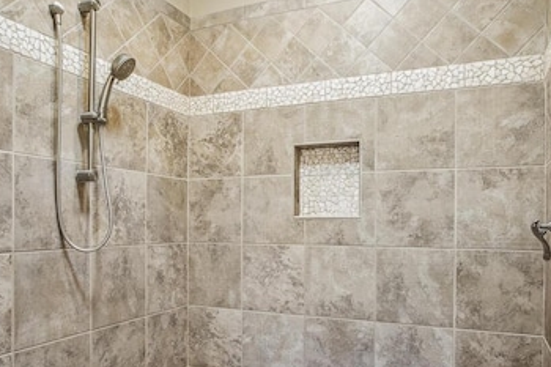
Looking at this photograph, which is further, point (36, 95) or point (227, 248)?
point (227, 248)

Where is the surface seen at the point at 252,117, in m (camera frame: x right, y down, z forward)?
(-0.11, -0.31, 2.18)

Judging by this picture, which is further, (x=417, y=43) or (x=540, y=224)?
(x=417, y=43)

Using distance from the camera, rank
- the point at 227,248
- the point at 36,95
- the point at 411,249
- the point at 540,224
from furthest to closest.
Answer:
the point at 227,248 → the point at 411,249 → the point at 36,95 → the point at 540,224

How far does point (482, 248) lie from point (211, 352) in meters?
1.38

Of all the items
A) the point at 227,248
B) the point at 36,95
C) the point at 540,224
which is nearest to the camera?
the point at 540,224

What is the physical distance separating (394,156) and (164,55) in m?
1.20

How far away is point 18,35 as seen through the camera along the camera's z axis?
4.92 ft

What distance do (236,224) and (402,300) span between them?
33.9 inches

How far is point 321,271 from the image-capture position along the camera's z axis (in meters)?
1.98

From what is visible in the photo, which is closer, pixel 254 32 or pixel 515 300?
pixel 515 300

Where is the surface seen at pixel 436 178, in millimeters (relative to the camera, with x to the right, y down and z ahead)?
(673, -12, 1814)

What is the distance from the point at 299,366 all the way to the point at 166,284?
0.76m

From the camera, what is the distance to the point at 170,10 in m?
2.26

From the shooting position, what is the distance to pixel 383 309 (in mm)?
1847

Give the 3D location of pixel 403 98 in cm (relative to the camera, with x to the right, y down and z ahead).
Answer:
(55, -35, 190)

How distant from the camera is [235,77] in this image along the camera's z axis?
7.39ft

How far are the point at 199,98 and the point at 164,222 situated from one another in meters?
0.68

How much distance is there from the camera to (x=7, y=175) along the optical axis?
1.43 m

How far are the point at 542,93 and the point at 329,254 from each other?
1.06 metres

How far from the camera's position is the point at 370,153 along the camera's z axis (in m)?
1.93

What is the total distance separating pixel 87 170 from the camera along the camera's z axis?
1.66m

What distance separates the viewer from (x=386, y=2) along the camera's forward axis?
1.98 metres
